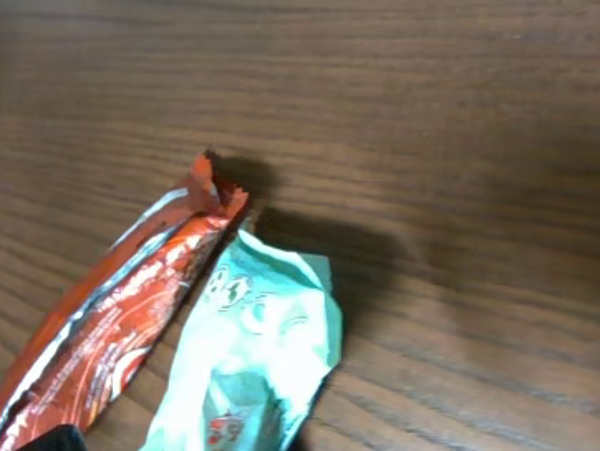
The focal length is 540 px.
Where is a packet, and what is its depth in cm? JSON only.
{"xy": [87, 350], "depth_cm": 20.8}
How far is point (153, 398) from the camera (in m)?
0.22
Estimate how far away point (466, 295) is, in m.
0.17
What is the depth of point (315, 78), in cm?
21.2
